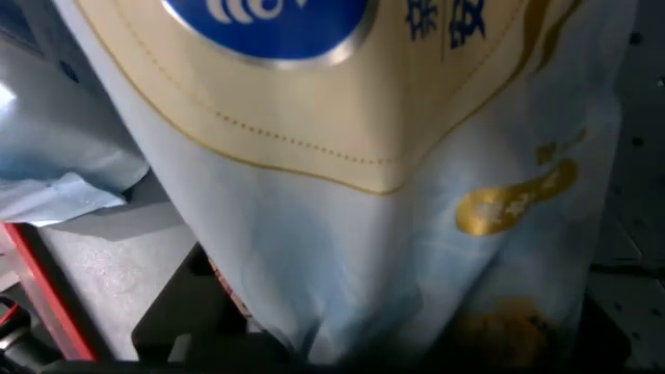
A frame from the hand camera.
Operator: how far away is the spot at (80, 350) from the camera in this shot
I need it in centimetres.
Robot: 19.0 centimetres.
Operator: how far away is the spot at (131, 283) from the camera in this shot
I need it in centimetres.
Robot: 19.7 centimetres.
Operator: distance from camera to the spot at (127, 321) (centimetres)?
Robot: 19.4 centimetres.
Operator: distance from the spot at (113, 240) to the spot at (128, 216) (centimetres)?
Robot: 1.6 centimetres.
